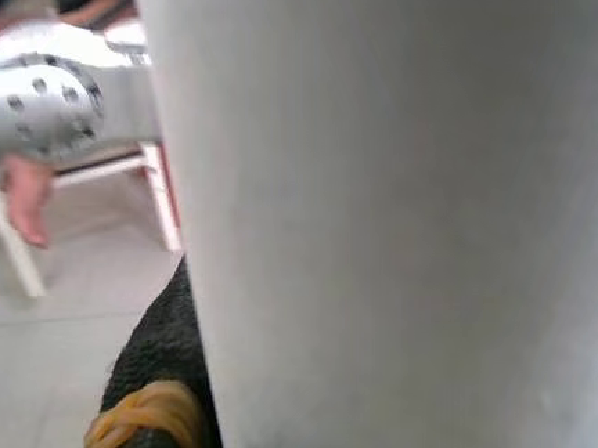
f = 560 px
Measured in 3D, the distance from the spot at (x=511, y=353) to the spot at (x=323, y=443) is 1.0 in.
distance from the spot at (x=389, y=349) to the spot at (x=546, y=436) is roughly 0.9 in
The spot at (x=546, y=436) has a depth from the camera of 2.5 in.
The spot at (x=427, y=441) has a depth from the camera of 2.5 in.
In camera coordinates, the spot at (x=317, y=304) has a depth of 2.2 in.
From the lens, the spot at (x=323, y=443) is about 2.6 in away.
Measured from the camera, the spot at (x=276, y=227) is 2.2 in away.
